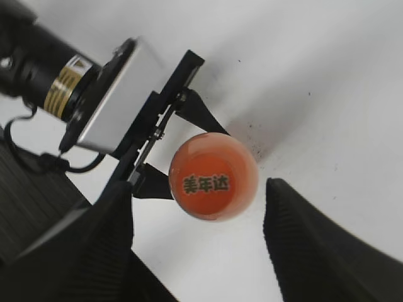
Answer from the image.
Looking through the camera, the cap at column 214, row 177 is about 15.0 cm away.
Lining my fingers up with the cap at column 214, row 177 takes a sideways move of 0.7 cm right.
